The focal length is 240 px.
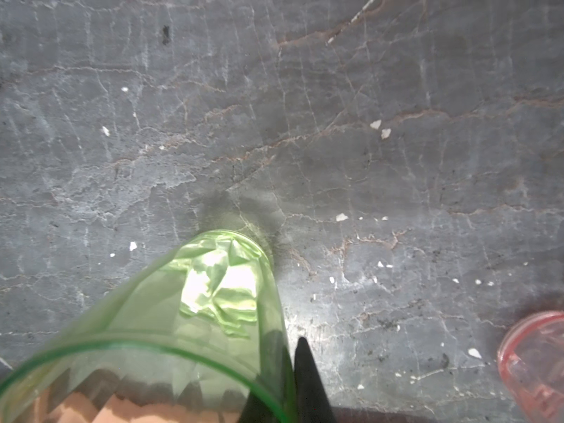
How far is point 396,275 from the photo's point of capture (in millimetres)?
147

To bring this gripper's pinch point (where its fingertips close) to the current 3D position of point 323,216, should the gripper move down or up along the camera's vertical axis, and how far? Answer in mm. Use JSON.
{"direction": "up", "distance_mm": 47}

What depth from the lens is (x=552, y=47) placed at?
0.392 feet

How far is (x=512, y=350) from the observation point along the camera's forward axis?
0.478 ft

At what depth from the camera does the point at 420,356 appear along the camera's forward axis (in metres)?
0.155

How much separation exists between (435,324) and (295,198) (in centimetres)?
11.9

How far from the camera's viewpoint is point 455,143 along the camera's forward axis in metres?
0.132

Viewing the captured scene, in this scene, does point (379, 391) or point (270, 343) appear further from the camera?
point (379, 391)

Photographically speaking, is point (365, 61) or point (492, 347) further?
point (492, 347)

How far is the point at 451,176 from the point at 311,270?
0.322 ft

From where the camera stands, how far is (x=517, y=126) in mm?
127

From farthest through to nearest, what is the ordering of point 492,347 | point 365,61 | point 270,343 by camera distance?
1. point 492,347
2. point 365,61
3. point 270,343

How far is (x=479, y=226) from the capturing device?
138mm

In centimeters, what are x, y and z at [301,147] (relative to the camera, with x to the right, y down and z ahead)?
(1.1, -3.5, 14.0)

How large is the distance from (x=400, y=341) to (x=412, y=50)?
16.5 cm

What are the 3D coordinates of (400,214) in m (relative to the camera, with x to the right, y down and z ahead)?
(0.072, 0.002, 0.141)

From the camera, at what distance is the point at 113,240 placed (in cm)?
16.1

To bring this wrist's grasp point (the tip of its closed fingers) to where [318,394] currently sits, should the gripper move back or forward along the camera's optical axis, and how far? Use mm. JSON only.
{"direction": "back", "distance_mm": 31}

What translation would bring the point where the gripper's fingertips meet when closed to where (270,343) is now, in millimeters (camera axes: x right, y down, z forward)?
(-6, -1, 1)

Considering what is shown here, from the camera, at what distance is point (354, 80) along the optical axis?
0.131 m

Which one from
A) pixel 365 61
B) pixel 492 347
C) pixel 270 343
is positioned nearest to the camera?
pixel 270 343

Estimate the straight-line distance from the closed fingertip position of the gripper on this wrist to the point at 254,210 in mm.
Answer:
77

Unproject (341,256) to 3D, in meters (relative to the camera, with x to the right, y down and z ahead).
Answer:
(0.038, 0.027, 0.149)

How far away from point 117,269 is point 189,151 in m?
0.092

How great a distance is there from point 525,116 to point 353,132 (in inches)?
3.65

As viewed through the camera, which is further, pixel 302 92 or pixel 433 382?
pixel 433 382

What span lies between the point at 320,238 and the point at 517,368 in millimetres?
152
